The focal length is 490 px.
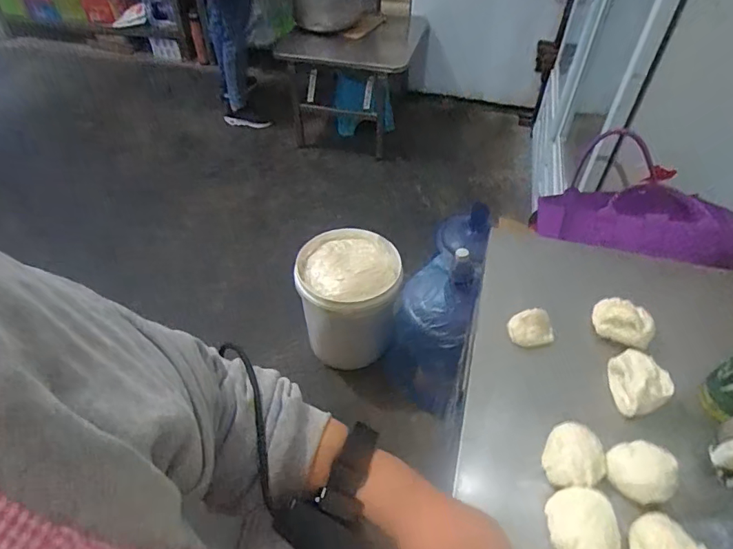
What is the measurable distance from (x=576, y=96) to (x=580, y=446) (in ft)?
5.645

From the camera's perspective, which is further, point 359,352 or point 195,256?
point 195,256

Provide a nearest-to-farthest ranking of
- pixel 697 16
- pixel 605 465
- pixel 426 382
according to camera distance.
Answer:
pixel 605 465
pixel 697 16
pixel 426 382

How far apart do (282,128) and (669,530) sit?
7.849ft

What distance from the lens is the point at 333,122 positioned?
2.460 meters

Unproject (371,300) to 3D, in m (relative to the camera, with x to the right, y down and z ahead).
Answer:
(0.012, 0.071, 1.359)

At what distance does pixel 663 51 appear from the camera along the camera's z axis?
1085 mm

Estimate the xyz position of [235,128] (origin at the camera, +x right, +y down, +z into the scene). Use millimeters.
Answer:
(-683, -754, 2530)

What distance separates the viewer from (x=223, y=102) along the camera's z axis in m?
2.542

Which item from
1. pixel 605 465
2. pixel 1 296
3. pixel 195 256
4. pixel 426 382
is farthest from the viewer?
pixel 195 256

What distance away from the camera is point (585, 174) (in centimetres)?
130.1

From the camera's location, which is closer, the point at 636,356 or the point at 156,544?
the point at 156,544

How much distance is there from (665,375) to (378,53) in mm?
1888

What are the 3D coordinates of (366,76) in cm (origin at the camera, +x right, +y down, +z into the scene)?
(-0.5, -91.5, 227.8)

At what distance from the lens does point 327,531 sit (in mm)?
347

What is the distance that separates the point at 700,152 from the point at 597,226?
0.490 meters

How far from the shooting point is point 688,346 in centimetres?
94.1

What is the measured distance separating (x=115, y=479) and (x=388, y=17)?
9.146ft

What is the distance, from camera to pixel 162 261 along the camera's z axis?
79.00 inches

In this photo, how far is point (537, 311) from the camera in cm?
70.5

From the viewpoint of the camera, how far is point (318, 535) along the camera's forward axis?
346 mm

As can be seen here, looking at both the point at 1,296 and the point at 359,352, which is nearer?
the point at 1,296

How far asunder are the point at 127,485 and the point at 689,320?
100.6cm
